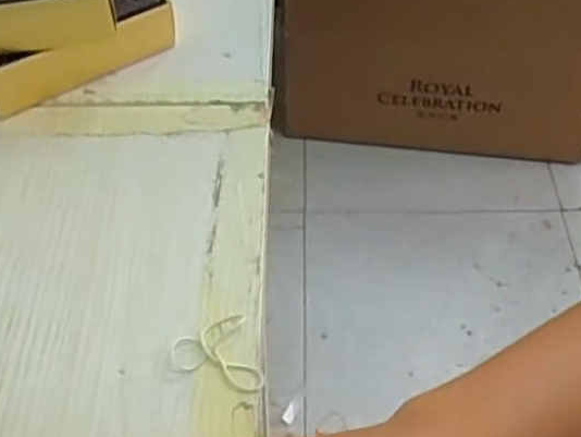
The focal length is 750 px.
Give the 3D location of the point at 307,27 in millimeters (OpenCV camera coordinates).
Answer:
(27, -308, 1230)

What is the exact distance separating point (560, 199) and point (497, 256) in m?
0.17

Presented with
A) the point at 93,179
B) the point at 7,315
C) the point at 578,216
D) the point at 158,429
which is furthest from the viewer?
the point at 578,216

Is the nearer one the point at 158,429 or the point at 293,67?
the point at 158,429

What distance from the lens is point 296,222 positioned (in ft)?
4.32

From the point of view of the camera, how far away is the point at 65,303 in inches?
13.50

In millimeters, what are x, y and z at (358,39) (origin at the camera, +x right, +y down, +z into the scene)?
(109, -287, 1224)

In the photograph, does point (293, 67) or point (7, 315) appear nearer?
point (7, 315)

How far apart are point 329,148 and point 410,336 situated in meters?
0.42

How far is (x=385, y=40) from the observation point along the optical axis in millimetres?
1217

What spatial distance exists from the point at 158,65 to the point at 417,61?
85.9cm

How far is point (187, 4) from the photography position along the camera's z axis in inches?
18.98

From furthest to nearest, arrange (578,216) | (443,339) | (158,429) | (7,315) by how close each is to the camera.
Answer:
(578,216)
(443,339)
(7,315)
(158,429)

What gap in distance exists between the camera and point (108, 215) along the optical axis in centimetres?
37.8

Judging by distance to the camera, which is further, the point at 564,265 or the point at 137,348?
the point at 564,265

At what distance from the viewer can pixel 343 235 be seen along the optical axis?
1.30 m

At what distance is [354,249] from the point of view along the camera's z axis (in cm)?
128.3

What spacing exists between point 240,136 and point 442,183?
1008 mm

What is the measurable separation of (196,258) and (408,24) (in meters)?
0.91

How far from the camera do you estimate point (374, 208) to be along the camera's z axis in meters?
1.34

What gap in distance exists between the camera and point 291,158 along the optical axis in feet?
4.61

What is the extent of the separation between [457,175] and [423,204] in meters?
0.09

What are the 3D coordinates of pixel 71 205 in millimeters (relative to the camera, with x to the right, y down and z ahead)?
(-112, -7, 383)
